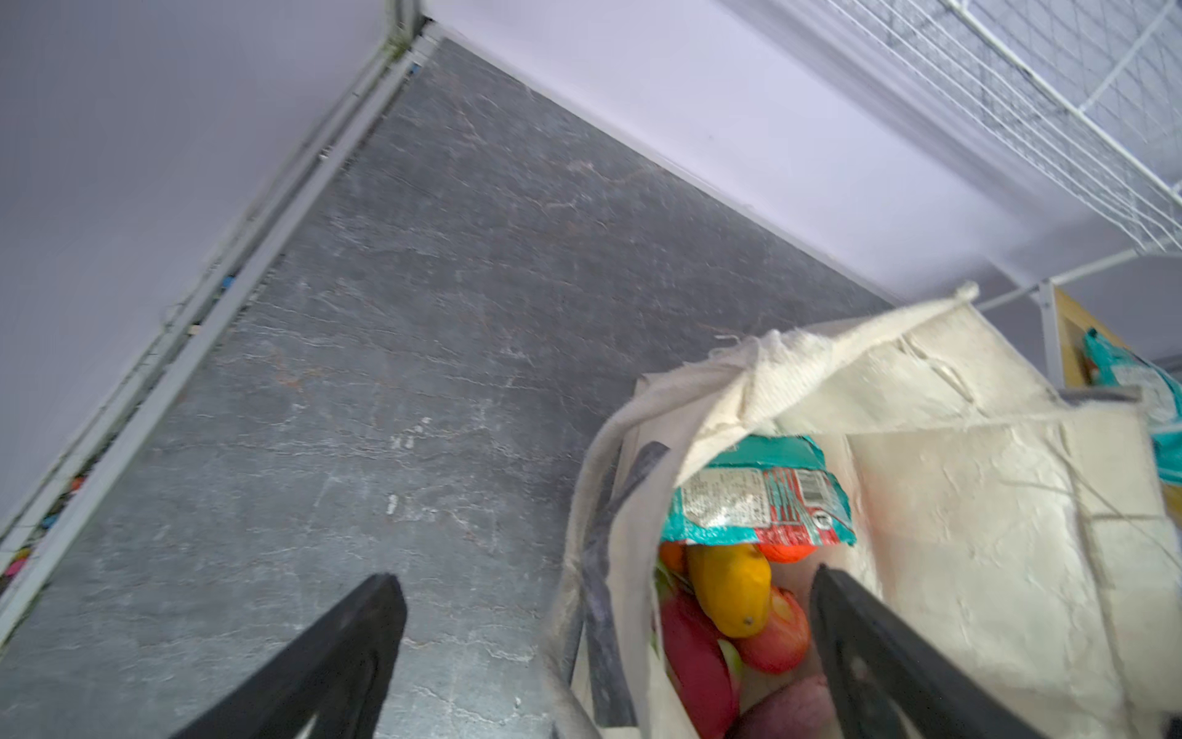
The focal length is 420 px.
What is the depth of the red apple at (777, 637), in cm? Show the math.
Real size ~ 5.4 cm
Edge pixels: (756, 668), (800, 606)
Size in pixels = sqrt((800 - 756)**2 + (668 - 606)**2) = 76 px
Depth = focal length * real size / size in pixels = 420 * 5.4 / 76 = 29.8 cm
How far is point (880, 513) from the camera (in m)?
0.337
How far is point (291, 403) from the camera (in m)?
0.335
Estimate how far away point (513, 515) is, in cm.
36.8
